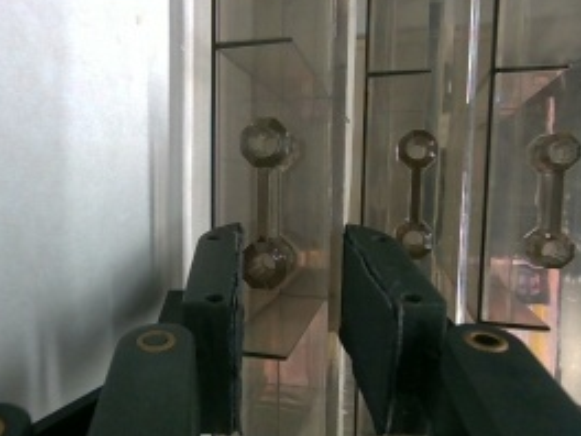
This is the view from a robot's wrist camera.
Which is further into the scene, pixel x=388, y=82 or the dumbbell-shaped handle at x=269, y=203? pixel x=388, y=82
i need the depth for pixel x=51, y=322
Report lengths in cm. around 7.0cm
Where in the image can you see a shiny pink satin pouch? not visible
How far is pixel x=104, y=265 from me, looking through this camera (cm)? around 8.2cm
